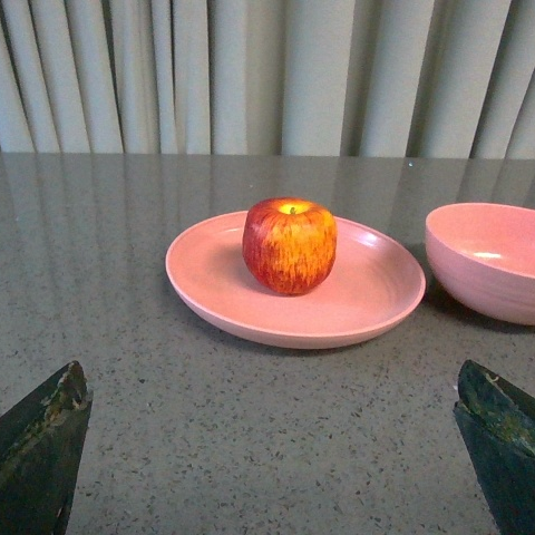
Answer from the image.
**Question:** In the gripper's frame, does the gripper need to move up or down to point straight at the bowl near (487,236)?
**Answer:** down

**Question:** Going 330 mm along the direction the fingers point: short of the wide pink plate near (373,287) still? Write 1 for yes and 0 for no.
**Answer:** 0

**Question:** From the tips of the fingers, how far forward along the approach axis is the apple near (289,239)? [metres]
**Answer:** 0.201 m

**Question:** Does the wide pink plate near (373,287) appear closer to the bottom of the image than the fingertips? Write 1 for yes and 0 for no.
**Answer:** 0

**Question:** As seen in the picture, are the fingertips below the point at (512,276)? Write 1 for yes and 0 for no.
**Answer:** 1

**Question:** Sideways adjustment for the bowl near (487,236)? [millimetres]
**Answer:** right 217 mm

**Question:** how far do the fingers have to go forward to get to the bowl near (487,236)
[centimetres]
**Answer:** 26.4 cm

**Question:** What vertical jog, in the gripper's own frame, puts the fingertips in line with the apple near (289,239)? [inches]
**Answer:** down 2.5 in

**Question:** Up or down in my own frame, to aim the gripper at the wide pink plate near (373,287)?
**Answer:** down

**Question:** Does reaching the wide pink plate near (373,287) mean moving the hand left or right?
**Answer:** right

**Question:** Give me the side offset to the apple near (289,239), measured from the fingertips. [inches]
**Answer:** right 1.4 in

